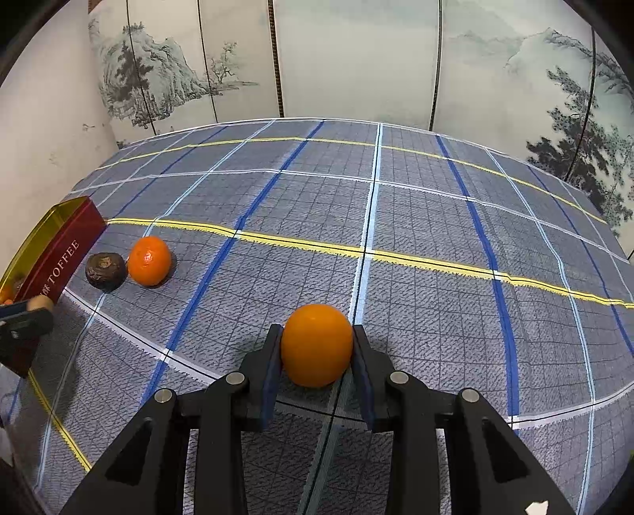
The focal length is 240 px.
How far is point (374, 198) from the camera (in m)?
0.214
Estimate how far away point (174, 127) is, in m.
1.025
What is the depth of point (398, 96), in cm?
56.4
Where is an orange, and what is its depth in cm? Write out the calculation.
Pixel: (317, 333)
Endpoints: (281, 345), (352, 345)
Size in pixels = 352 - 281 = 71 px
True size: about 3.0 cm
Depth = focal length * true size / size in pixels = 240 * 3.0 / 71 = 10.1 cm
